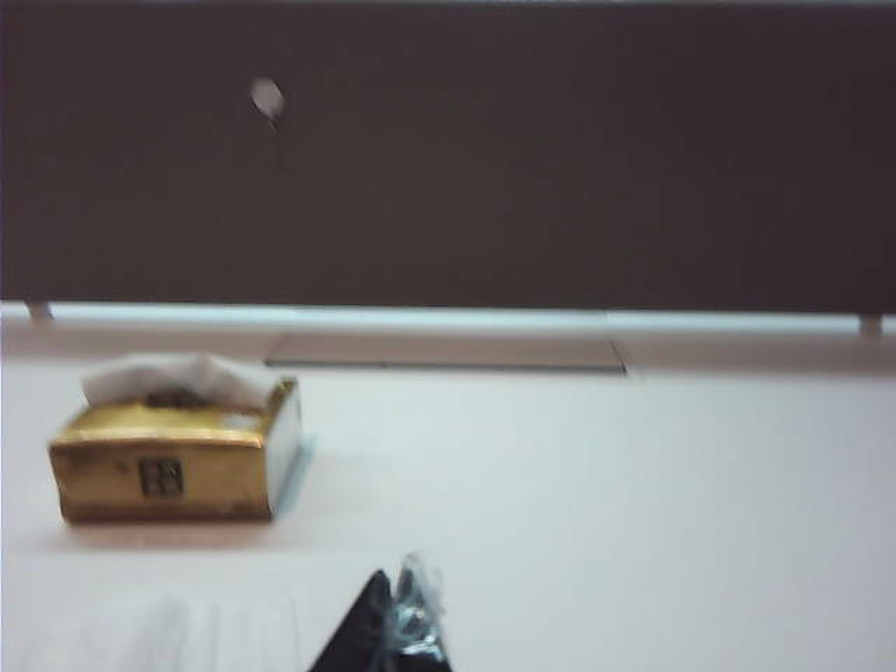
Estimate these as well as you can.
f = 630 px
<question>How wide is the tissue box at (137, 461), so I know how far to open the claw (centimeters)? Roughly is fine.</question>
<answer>For the tissue box at (137, 461), the width is 8 cm.</answer>
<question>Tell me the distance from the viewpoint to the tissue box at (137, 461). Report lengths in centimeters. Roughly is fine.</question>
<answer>From the viewpoint of this photo, the tissue box at (137, 461) is 41 cm away.</answer>
